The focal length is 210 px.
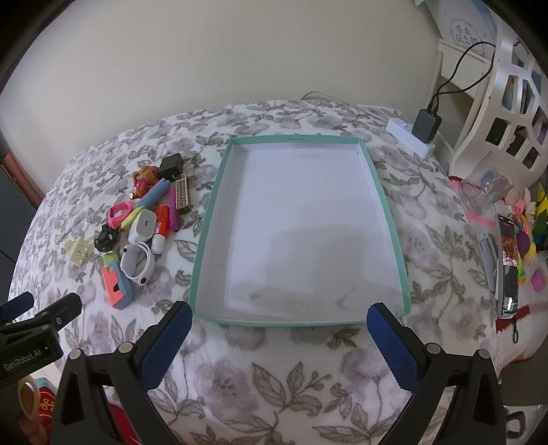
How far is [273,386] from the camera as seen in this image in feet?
0.50

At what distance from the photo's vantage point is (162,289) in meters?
0.22

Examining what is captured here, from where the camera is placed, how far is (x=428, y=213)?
23.0 centimetres

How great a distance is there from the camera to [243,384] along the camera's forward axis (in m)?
0.15

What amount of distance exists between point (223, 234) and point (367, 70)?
559 mm

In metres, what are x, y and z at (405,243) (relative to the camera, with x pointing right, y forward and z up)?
(0.147, 0.211, -0.003)

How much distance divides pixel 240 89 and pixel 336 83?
25.9 cm

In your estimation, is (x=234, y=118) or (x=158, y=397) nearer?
(x=158, y=397)

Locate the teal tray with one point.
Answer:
[206, 236]

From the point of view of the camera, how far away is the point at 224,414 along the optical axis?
0.14 m

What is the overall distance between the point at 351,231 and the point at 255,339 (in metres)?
0.15

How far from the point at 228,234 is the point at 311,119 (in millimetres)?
273

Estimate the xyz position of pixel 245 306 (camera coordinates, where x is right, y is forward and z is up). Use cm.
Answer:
(-3.0, 18.8, -6.1)

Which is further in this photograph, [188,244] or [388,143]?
[388,143]

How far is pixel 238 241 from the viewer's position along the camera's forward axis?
0.23 metres

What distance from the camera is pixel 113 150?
0.41 metres

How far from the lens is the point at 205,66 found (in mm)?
390

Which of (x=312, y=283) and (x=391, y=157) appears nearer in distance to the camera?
(x=312, y=283)
